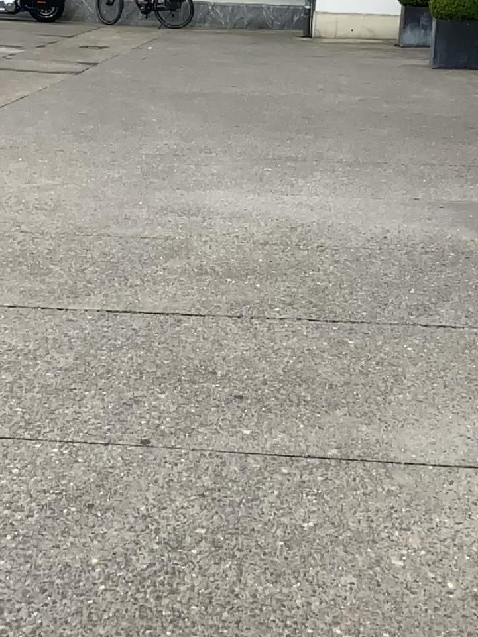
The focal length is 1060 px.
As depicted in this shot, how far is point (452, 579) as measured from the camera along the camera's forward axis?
2443 mm

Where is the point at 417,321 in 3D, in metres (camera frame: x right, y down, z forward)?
(0.68, 0.01, 4.04)

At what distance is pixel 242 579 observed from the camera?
2.43 m

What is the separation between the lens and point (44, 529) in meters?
2.60

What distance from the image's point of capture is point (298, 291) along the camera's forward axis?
14.3ft

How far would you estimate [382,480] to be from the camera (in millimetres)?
2888

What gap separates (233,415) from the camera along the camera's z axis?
10.7ft

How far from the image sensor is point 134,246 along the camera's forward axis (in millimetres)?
4945

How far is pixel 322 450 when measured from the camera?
3.05 m

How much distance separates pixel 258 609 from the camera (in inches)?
91.5
